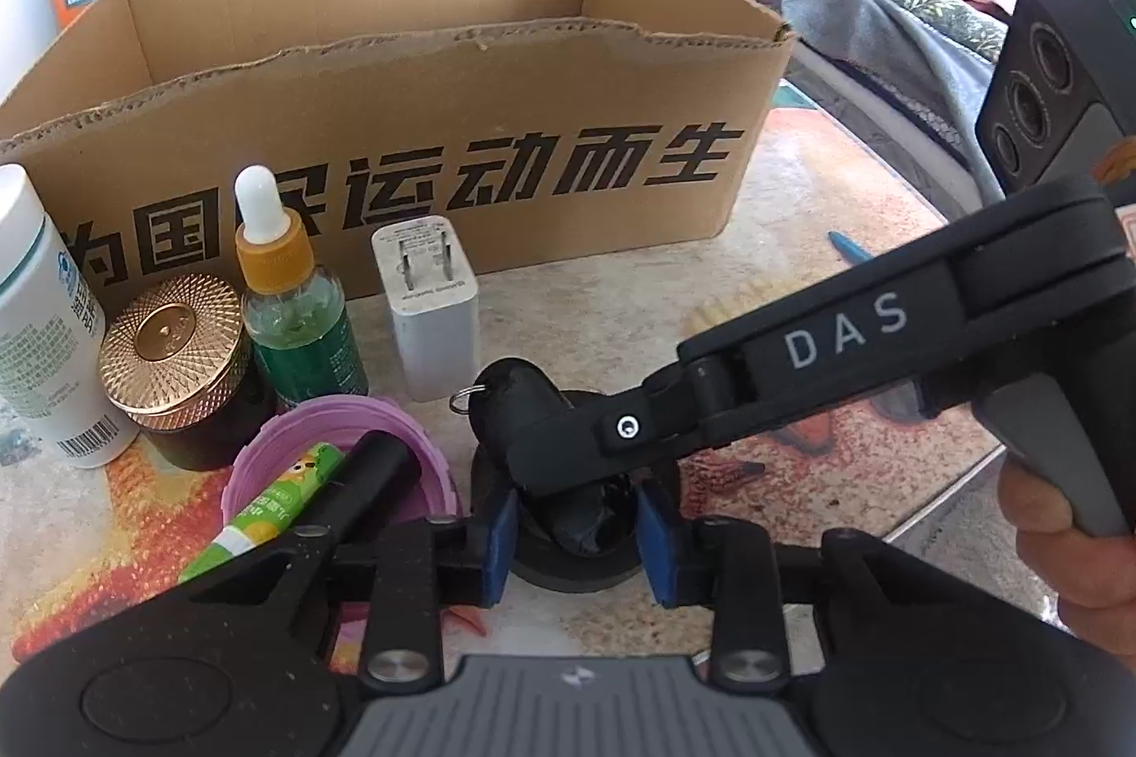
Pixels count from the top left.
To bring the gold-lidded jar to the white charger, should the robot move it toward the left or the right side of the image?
right
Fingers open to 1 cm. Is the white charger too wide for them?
yep
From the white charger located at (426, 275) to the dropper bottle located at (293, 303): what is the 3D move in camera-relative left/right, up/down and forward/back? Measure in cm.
left 3.4 cm / down 1.0 cm / back 2.5 cm
